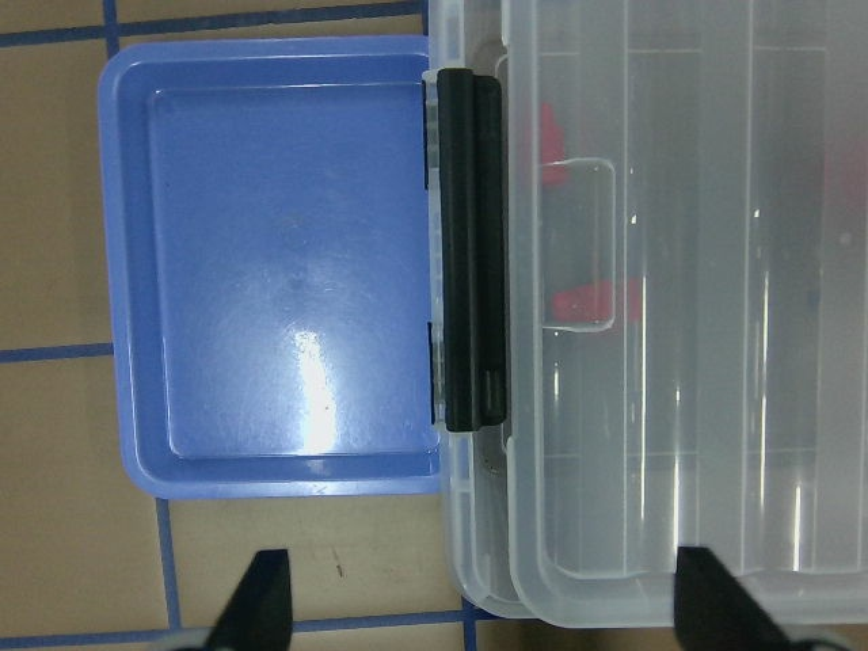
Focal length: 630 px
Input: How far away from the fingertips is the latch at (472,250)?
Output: 7.0 inches.
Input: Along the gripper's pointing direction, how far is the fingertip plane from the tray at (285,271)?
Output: 13.0 inches.
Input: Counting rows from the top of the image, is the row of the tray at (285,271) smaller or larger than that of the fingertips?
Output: Smaller.
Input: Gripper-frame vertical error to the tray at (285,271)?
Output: 2.6 inches up.
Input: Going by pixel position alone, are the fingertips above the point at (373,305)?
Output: No.
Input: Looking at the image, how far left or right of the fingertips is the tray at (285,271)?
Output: 5.1 inches left.
